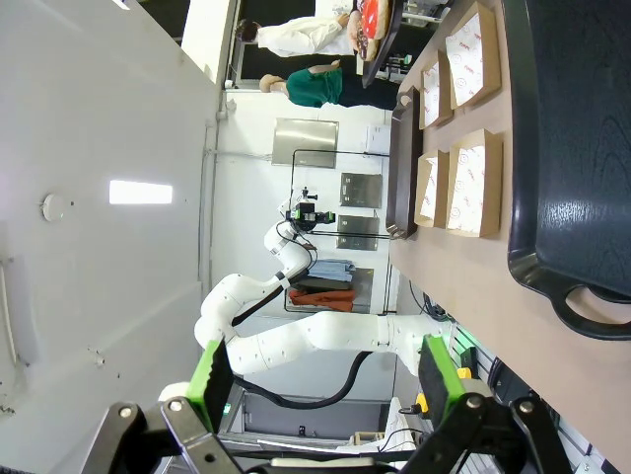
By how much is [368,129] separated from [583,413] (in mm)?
4462

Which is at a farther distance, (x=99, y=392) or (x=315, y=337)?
(x=99, y=392)

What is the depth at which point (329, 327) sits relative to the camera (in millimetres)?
975

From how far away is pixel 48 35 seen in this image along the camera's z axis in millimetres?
1327

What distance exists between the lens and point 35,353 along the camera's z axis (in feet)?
4.81

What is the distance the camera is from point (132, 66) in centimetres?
230.3

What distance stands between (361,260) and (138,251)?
2.54 m

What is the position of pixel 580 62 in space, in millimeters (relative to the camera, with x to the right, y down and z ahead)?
(236, -165, 232)

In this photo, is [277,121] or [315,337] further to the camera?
[277,121]

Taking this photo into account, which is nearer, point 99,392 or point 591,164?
point 591,164

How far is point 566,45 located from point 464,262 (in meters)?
0.36

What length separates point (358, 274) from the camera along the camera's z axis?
14.047 feet

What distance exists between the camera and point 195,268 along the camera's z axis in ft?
13.28

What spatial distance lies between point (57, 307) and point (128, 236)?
3.163 feet

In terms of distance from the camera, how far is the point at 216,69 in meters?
3.99

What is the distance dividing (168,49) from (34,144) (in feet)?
6.23

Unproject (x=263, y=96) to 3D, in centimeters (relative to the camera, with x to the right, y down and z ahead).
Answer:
(-75.4, -198.9, 447.3)

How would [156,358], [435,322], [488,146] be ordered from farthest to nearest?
[156,358], [435,322], [488,146]

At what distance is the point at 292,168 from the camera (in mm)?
4410

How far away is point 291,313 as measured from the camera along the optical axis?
437.3 centimetres

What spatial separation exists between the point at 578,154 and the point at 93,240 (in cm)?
255.8

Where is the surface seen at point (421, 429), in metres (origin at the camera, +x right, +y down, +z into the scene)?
(0.300, 0.544, 0.935)

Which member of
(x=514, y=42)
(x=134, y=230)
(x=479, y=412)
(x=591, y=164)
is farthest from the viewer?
(x=134, y=230)
